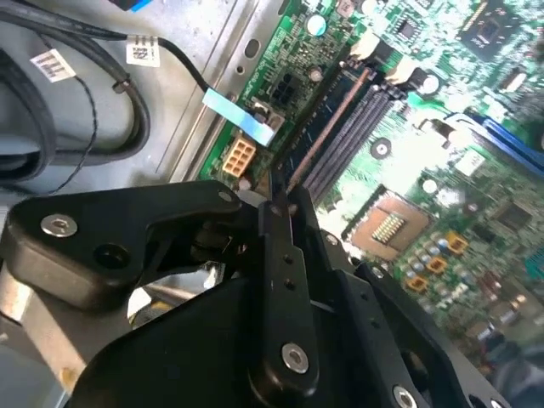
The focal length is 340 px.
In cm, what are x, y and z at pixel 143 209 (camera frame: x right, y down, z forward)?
(-3.2, 0.2, 8.5)

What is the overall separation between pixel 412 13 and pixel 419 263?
14.8 centimetres

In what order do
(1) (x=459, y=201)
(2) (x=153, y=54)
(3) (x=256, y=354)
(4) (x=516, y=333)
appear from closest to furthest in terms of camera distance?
1. (3) (x=256, y=354)
2. (2) (x=153, y=54)
3. (1) (x=459, y=201)
4. (4) (x=516, y=333)

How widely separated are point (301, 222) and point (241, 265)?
0.03 metres

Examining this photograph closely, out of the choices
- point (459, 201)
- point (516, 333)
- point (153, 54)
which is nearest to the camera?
point (153, 54)

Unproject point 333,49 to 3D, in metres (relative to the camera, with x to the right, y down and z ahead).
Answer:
(0.030, -0.073, 0.159)

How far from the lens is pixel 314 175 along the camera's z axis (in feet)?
0.61

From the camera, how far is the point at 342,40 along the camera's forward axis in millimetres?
157

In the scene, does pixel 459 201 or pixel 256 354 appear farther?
pixel 459 201

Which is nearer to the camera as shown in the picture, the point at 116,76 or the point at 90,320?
the point at 90,320

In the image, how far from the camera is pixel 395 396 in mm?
62

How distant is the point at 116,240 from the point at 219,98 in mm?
100

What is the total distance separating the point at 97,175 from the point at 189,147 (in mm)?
59

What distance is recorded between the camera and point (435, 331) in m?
0.10

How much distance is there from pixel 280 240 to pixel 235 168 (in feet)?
0.28

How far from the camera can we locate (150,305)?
0.23m

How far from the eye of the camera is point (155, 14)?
0.16m

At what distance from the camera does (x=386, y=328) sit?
8.1cm

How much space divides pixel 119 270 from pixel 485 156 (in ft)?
0.66

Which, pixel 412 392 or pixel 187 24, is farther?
pixel 187 24

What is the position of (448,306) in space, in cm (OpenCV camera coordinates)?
(13.3, 7.7, 25.0)

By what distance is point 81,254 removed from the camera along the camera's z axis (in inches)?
2.54

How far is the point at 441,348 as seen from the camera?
88mm
